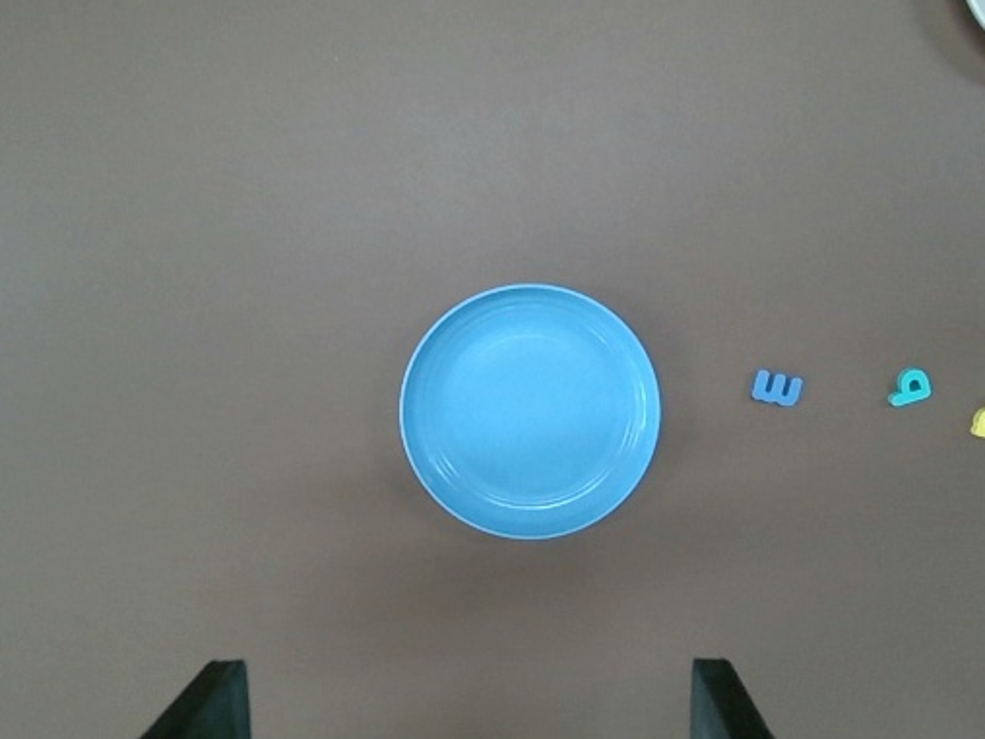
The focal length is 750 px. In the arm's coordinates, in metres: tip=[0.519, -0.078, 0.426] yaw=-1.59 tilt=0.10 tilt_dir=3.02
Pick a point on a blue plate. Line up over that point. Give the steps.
Blue plate: at (528, 388)
Going straight down, the gripper lands at: (511, 372)
Gap right in the picture ≈ 0.012 m
Gap up in the picture ≈ -0.014 m
Picture right, in the arm's axes = (cos(yaw), sin(yaw)) = (cos(-1.59), sin(-1.59)) = (-0.019, -1.000)
Picture up, in the arm's axes = (-sin(yaw), cos(yaw)) = (1.000, -0.019)
Move = gap right × picture right + gap up × picture up = 0.012 × (-0.019, -1.000) + (-0.014) × (1.000, -0.019) = (-0.014, -0.012) m
Goal = tip + move = (0.519, -0.078) + (-0.014, -0.012) = (0.505, -0.090) m
Distance to move = √((-0.014)² + (-0.012)²) = 0.018 m
Already lined up (within 0.02 m)? 0.018 < 0.02, so yes
